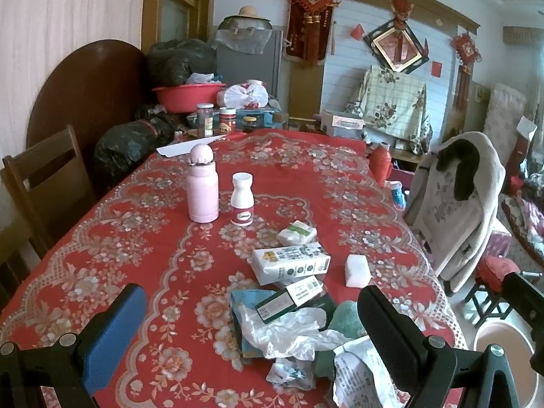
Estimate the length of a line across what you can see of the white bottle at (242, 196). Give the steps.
Actual size ~ 11.3 cm
Endpoints: (242, 172), (242, 226)
Size in the image = 226 - 172 = 54 px
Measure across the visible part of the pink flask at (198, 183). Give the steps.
Actual size ~ 6.3 cm
Endpoints: (187, 183), (217, 183)
Size in the image = 217 - 187 = 30 px
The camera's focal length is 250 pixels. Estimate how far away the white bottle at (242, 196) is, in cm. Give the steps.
Depth = focal length * actual size / size in the image = 250 * 11.3 / 54 = 52.3 cm
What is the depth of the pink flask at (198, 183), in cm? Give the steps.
Depth = focal length * actual size / size in the image = 250 * 6.3 / 30 = 52.5 cm
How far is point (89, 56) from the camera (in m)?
0.900
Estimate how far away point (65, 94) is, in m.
0.827
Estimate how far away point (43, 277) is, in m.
0.357
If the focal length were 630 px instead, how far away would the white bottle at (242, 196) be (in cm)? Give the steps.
Depth = focal length * actual size / size in the image = 630 * 11.3 / 54 = 131.8 cm
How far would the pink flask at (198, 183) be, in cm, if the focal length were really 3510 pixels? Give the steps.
Depth = focal length * actual size / size in the image = 3510 * 6.3 / 30 = 737.1 cm
